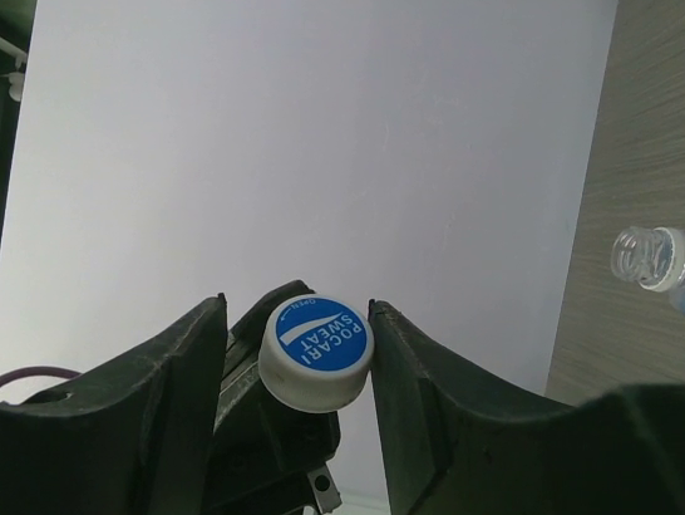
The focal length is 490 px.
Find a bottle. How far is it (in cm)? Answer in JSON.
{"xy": [661, 259], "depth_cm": 22.9}
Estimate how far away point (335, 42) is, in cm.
80.8
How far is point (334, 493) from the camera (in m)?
0.190
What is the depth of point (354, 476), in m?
0.833
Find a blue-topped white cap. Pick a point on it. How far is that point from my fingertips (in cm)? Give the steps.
Where the fingertips would meet: pixel (293, 308), depth ≈ 14.9 cm
Blue-topped white cap: pixel (316, 353), depth ≈ 12.6 cm
Ahead = object depth − fingertip depth = 12.6 − 14.9 = -2.3 cm
Right of the fingertips ≈ 0.6 cm
Down from the fingertips ≈ 0.9 cm
Distance = √(ahead² + right² + down²) = √((-2.3)² + 0.6² + 0.9²) = 2.5 cm
